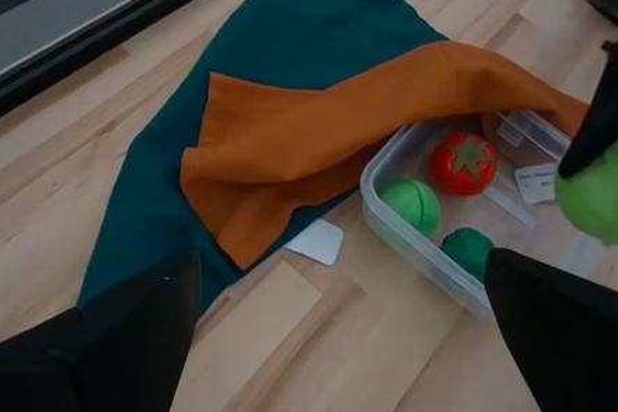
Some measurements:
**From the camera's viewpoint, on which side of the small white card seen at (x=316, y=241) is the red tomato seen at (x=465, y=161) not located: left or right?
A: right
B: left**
B

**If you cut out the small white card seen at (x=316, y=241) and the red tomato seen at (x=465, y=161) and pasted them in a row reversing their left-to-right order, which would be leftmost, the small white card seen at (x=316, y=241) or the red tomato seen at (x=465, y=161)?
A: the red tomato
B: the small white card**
A

